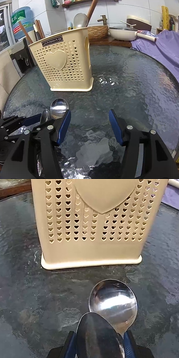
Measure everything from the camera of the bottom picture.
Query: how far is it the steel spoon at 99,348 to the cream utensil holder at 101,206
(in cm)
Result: 12.5 cm.
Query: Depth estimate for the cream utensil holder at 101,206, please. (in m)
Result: 0.146 m.
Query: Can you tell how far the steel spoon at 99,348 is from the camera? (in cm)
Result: 10.0 cm.
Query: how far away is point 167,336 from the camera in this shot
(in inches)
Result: 5.1 in.
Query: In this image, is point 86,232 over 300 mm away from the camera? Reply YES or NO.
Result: NO.
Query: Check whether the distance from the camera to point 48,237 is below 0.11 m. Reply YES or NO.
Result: NO.
